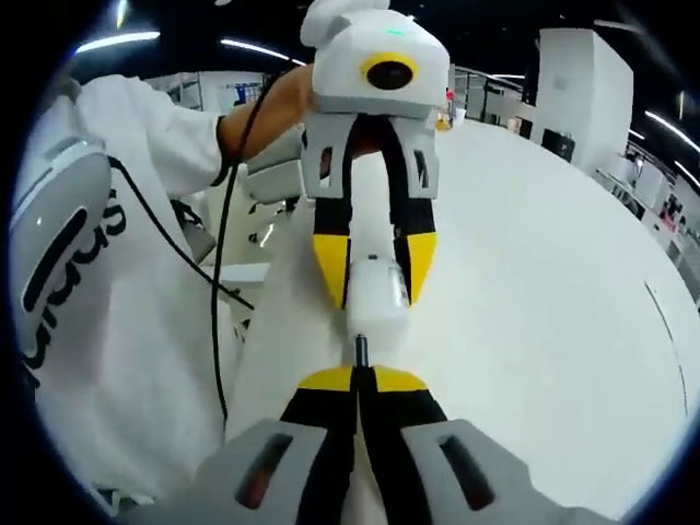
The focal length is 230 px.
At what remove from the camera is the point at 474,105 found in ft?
14.065

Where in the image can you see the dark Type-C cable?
[360,351]

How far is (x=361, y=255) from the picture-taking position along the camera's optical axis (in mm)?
213

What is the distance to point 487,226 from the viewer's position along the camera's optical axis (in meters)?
0.253

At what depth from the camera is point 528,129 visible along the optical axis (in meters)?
2.256

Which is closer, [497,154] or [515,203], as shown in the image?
[515,203]

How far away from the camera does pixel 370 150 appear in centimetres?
16.6

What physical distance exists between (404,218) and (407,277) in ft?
0.126

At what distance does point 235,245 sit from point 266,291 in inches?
56.27

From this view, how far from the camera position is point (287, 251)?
0.219 m

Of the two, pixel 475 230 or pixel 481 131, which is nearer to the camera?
pixel 475 230

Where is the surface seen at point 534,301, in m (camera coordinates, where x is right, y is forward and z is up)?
(0.157, 0.168, -0.033)

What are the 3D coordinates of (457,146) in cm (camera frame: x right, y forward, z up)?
(28.2, 58.1, 35.9)

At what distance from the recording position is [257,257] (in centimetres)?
129.9

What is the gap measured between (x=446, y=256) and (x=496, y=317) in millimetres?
78

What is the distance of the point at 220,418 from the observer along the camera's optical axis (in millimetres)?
192

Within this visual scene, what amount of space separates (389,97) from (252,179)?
4.571 feet

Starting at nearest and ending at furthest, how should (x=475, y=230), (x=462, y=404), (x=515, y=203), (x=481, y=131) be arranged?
(x=462, y=404) < (x=475, y=230) < (x=515, y=203) < (x=481, y=131)
